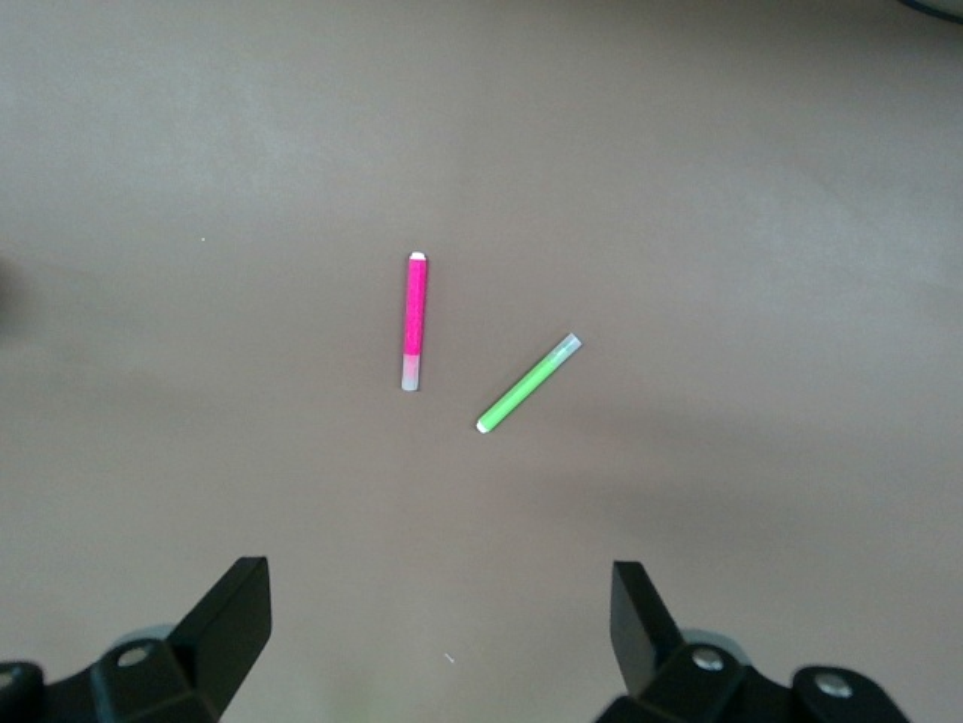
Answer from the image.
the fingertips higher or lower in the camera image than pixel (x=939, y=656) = higher
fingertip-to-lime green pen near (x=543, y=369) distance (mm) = 412
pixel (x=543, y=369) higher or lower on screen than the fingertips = higher
